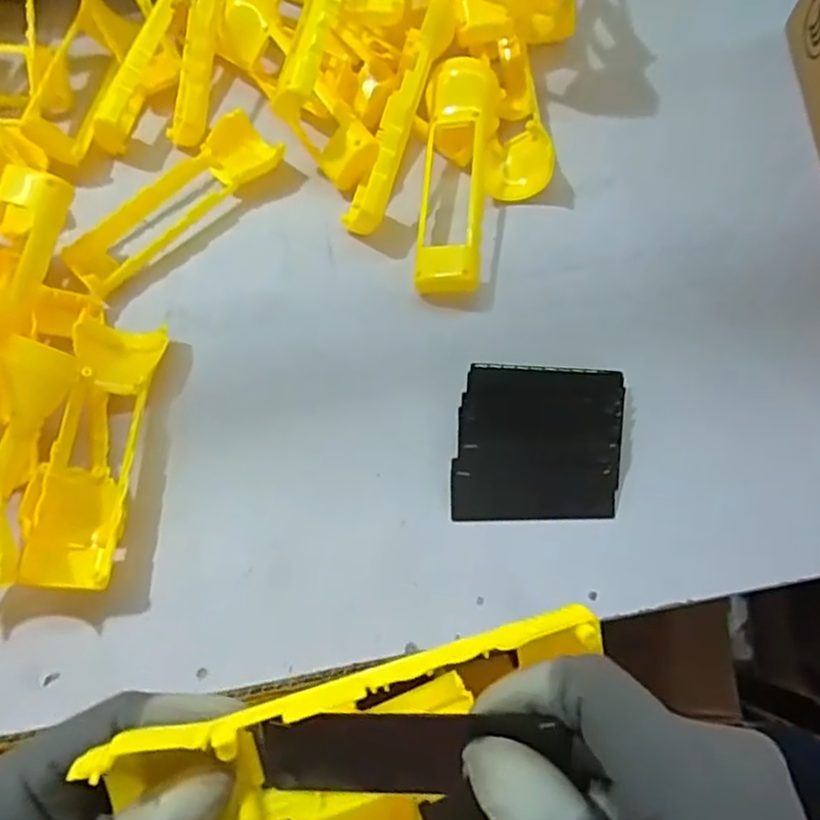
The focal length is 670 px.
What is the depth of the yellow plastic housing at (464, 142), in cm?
44.6
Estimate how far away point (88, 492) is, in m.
0.358
